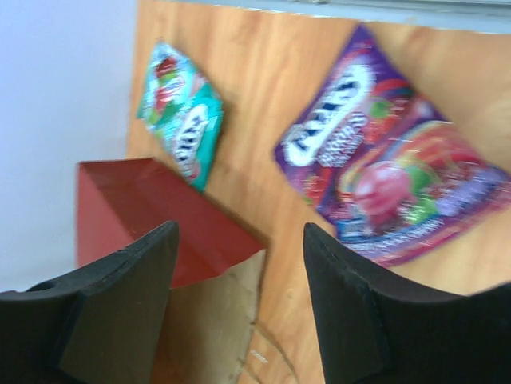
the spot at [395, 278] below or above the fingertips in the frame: below
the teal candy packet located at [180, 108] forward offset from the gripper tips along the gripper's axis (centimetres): 25.9
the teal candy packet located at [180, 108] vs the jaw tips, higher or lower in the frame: higher
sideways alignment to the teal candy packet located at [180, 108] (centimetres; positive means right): -8.9
